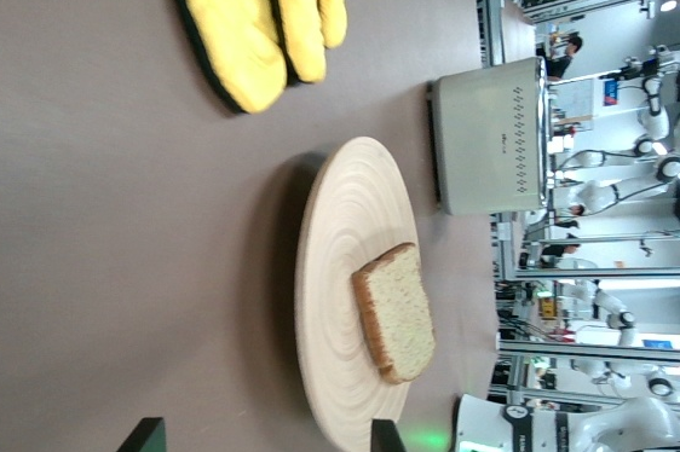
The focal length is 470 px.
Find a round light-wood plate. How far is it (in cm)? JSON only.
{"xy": [358, 215], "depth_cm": 48.6}
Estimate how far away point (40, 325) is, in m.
0.214
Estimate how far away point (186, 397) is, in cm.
29.6
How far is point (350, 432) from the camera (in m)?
0.421
